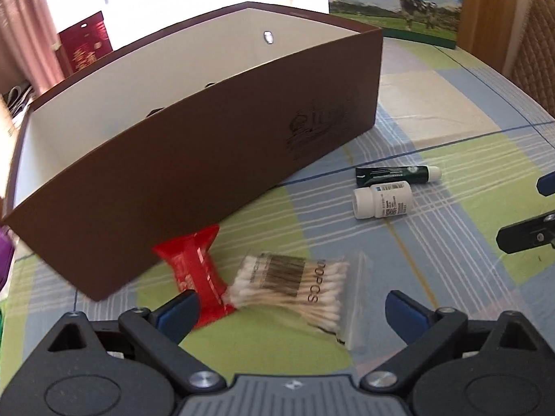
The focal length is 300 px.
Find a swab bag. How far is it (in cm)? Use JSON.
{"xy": [295, 282], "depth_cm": 19.3}
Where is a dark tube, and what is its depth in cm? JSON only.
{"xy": [396, 174], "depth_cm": 26.6}
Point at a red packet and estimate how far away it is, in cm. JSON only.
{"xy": [196, 270], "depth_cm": 19.4}
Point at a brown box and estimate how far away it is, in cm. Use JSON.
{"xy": [202, 165], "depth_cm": 20.7}
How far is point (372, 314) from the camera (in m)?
0.197
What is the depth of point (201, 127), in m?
0.186
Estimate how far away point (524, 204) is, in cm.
24.2
